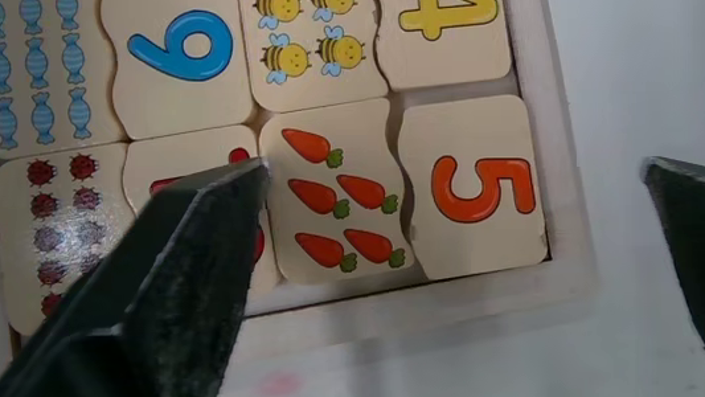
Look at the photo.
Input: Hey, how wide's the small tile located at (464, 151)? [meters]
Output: 0.027 meters
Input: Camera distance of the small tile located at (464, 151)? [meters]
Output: 0.112 meters
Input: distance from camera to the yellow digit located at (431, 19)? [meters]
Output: 0.111 meters
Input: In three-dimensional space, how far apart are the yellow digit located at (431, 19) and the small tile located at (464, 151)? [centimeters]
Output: 2.9 centimeters
